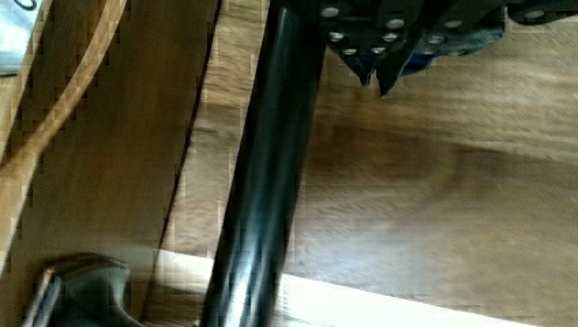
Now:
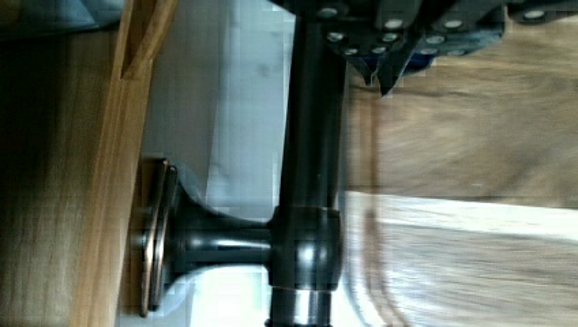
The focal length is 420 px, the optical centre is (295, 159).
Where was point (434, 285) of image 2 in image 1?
out of view
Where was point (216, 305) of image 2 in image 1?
out of view
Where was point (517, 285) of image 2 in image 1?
out of view
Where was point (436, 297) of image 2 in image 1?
out of view
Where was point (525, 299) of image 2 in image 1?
out of view
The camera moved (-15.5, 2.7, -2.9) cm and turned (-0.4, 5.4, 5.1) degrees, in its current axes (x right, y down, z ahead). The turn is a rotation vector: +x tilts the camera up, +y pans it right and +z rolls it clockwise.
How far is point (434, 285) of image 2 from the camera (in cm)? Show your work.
In image 1: out of view, so can't triangulate
Depth by eye ≈ 21.2 cm
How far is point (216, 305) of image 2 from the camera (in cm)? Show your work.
In image 1: out of view, so can't triangulate
Depth by eye ≈ 21.9 cm
